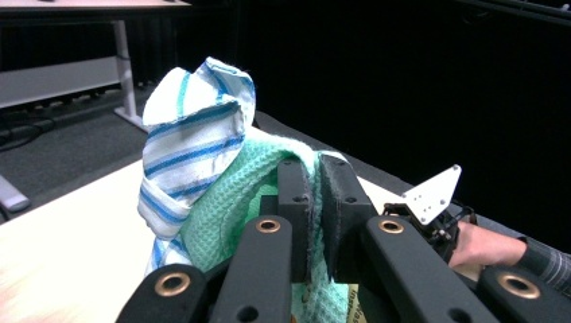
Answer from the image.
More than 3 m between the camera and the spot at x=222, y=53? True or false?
false
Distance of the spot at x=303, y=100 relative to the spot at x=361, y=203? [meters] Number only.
1.46
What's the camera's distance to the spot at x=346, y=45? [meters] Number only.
1.26
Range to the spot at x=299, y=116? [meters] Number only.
1.56
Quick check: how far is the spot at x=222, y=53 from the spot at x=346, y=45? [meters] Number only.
0.75
